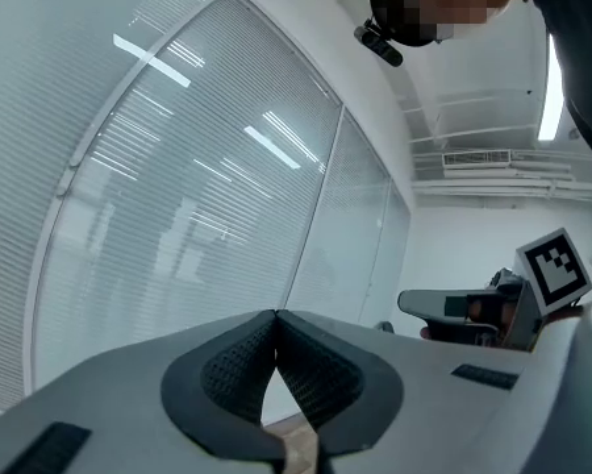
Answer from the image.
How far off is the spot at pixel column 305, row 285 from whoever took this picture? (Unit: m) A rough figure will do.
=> 1.2m
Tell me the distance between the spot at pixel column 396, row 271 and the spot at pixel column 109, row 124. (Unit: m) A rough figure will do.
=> 2.9m
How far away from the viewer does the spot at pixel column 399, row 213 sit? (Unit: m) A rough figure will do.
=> 2.4m
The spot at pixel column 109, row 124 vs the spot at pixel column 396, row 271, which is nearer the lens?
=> The spot at pixel column 109, row 124
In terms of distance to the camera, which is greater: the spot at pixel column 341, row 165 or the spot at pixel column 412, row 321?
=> The spot at pixel column 412, row 321
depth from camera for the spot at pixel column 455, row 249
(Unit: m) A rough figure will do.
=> 2.4m
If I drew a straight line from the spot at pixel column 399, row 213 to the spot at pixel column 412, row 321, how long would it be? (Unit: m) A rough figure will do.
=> 1.5m
